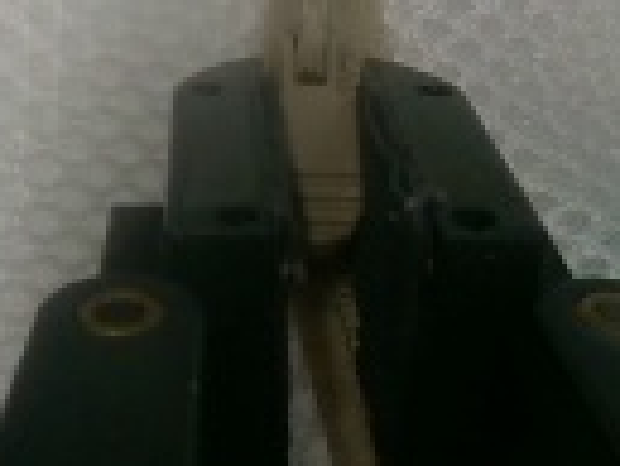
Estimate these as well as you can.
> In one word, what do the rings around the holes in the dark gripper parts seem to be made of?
Metal
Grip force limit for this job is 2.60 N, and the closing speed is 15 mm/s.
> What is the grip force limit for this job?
2.60 N
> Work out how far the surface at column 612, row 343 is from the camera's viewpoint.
approximately 7.0 cm
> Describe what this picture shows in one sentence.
A dark gripper has its two jaws on either side of a tan, ridged piece with a narrow strip below it, over a pale, bumpy surface.
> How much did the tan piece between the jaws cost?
I can't tell its price from the photo.
